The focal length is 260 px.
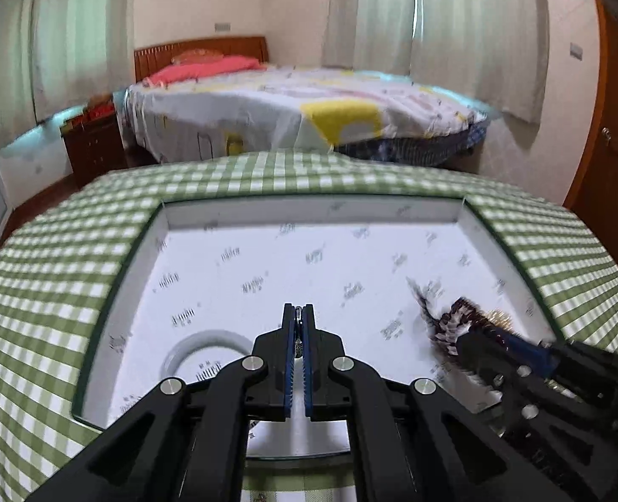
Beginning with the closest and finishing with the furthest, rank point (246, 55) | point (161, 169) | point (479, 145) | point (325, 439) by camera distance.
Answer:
point (325, 439)
point (161, 169)
point (479, 145)
point (246, 55)

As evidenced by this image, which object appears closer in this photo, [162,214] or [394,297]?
[394,297]

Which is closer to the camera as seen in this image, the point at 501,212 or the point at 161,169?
the point at 501,212

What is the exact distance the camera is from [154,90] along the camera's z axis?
45.33 inches

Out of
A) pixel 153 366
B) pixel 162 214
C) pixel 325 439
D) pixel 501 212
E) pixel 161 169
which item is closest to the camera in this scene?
pixel 325 439

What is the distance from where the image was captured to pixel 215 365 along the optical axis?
0.146 m

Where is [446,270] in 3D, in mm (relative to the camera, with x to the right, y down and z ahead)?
(128, 18, 219)

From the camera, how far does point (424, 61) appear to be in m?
1.222

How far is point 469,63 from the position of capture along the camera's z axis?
1.000 meters

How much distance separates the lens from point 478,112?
3.819ft

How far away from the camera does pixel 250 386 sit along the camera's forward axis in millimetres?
71

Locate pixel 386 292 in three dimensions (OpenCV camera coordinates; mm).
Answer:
(61, 32, 199)

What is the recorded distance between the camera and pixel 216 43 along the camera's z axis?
1.765 meters

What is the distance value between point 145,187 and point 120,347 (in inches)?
10.01

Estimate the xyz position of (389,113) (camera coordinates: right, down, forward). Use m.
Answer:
(0.198, -0.333, 0.553)

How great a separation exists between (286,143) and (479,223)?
35.5 centimetres

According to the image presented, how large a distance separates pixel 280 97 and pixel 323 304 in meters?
0.485

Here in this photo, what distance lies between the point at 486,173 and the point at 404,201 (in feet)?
5.239

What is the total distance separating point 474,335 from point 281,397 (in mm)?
109

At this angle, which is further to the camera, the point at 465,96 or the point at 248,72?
the point at 248,72

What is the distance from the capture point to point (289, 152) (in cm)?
42.4

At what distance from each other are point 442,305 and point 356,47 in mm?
1973

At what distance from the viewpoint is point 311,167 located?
14.26 inches
